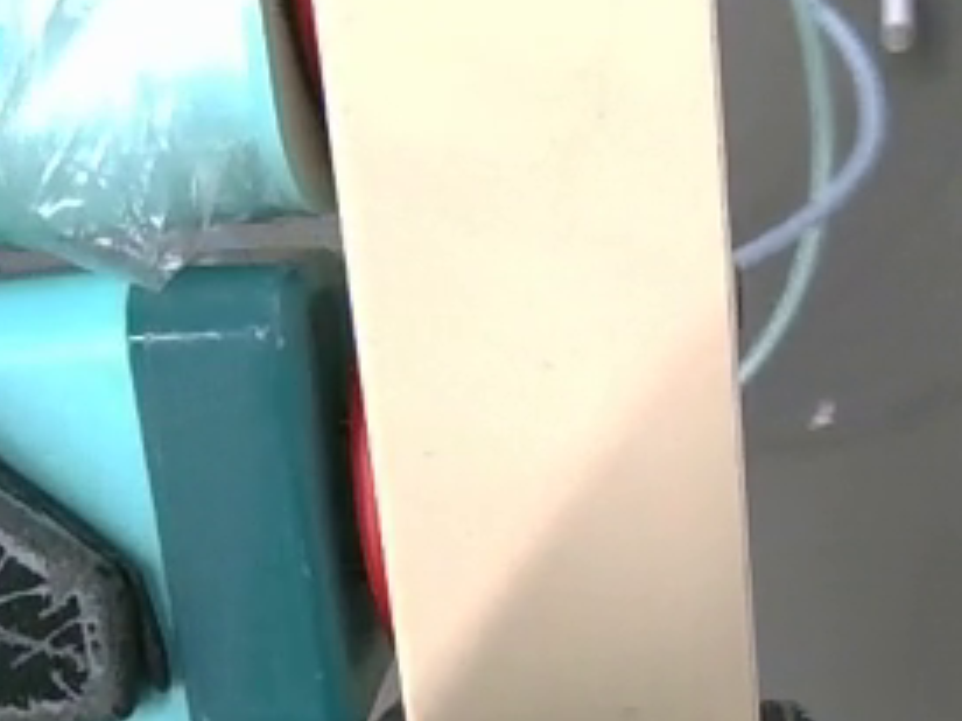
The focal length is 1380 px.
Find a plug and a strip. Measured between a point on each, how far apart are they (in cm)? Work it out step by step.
Plug: at (246, 505), depth ≈ 10.4 cm
Strip: at (526, 225), depth ≈ 9.5 cm
Gap in the image plane ≈ 2.9 cm
Depth gap = 10.4 − 9.5 = 0.9 cm
Straight-line distance = √(gap in the image plane² + depth gap²) = √(2.9² + 0.9²) = 3.0 cm
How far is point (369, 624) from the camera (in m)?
0.114
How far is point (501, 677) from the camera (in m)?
0.105
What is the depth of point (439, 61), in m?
0.092
